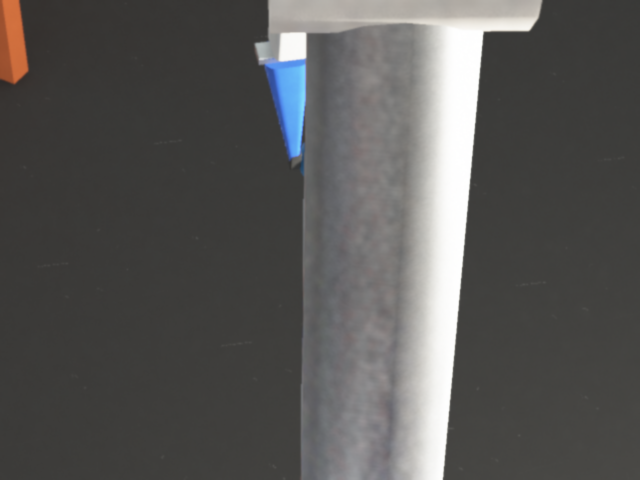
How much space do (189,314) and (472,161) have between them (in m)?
0.521

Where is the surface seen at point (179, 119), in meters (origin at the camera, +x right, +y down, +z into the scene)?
(-0.217, -0.186, 2.590)

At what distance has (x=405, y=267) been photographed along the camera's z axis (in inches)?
28.36

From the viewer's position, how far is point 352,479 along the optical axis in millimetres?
807

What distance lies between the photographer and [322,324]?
2.477ft

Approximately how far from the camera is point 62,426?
215.7 cm

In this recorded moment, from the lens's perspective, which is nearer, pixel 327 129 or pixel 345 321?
pixel 327 129

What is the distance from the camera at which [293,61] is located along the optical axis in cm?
113.3

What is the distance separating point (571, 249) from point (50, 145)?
79.7cm

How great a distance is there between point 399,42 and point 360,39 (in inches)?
0.60

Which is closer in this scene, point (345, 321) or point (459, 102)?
point (459, 102)

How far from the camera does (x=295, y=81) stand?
1145 mm

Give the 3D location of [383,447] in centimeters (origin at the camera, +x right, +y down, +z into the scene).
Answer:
(3.0, 9.8, 79.0)

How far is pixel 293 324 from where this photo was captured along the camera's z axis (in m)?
2.291

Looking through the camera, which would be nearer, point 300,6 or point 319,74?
point 300,6

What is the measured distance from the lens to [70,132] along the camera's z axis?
8.410 ft

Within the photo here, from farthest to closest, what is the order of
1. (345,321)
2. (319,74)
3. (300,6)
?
(345,321), (319,74), (300,6)

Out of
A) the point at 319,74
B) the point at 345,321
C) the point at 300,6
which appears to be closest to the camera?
the point at 300,6

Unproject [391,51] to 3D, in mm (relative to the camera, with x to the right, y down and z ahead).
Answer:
(28, -73, 649)

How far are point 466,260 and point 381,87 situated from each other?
5.696 ft

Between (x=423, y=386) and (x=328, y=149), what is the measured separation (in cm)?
14.0

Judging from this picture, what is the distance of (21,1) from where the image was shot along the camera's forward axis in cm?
279.6
